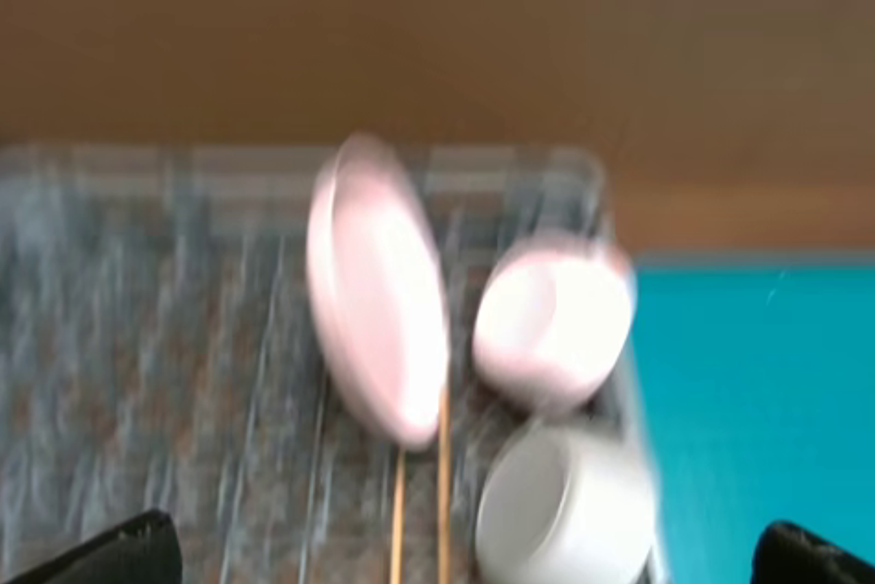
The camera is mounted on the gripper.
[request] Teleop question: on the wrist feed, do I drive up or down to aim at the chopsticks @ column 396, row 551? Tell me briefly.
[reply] I'd say down.
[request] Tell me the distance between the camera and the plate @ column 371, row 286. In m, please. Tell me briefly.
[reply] About 0.410 metres.
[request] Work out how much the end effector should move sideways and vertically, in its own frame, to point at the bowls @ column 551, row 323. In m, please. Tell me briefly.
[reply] Shift 0.052 metres right and 0.093 metres down.
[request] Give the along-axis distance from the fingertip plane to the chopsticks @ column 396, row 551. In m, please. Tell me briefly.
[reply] Approx. 0.228 metres.
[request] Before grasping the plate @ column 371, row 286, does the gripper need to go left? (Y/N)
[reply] Y
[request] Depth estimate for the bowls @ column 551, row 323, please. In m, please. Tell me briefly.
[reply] It's 0.387 metres away.
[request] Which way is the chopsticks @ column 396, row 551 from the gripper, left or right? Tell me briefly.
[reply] Left for the chopsticks @ column 396, row 551.
